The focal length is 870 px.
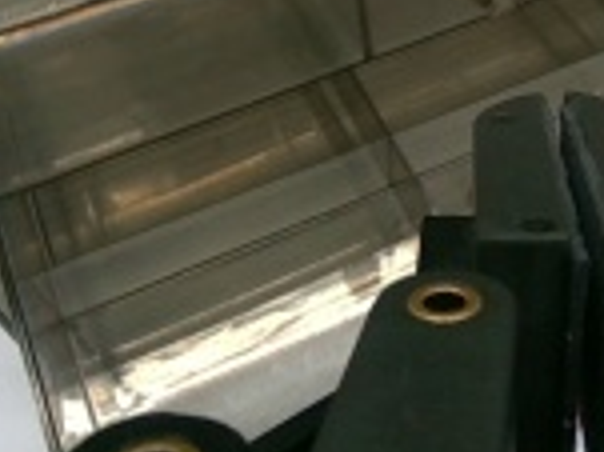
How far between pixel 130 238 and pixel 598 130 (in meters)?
0.162

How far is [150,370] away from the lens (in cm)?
22.0

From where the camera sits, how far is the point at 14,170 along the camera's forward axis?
0.160 m

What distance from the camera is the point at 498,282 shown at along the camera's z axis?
84mm

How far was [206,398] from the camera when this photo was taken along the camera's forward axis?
0.700ft

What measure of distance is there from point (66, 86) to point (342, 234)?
0.327ft

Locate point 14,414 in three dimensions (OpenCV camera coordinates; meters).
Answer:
(-0.066, 0.045, 0.226)

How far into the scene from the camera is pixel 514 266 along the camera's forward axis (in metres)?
0.083

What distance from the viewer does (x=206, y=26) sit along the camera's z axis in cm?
14.9

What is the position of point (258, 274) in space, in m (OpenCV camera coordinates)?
(-0.010, 0.012, 0.231)

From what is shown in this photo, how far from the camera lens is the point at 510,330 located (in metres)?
0.073

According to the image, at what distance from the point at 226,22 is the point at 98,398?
10.5 centimetres

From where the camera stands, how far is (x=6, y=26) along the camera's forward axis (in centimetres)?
13.8

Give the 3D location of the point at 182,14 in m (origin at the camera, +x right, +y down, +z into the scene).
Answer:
(-0.018, -0.034, 0.146)

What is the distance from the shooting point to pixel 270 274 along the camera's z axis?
230 millimetres
